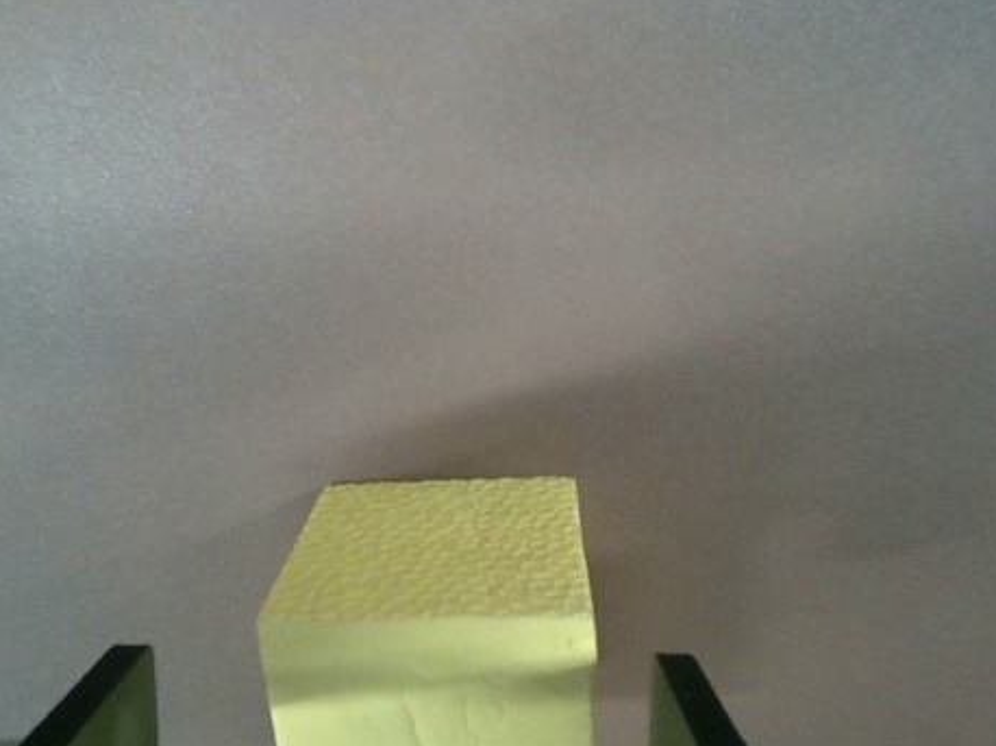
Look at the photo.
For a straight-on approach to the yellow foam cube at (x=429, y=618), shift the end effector 0.6 centimetres to the right and 2.3 centimetres up.
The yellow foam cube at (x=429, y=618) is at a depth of 14.4 centimetres.
